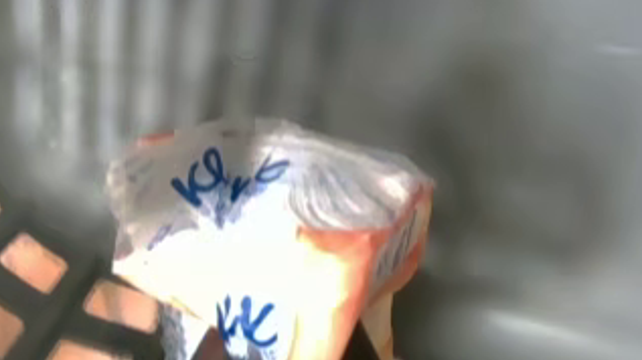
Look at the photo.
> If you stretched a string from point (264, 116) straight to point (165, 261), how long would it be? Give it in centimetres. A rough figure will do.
~9 cm
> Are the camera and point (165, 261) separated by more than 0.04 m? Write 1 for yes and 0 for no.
1
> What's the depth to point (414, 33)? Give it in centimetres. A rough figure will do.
~16 cm
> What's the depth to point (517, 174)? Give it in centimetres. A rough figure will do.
~18 cm
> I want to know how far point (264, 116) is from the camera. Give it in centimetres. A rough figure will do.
~18 cm
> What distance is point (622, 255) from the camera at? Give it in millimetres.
~183 mm
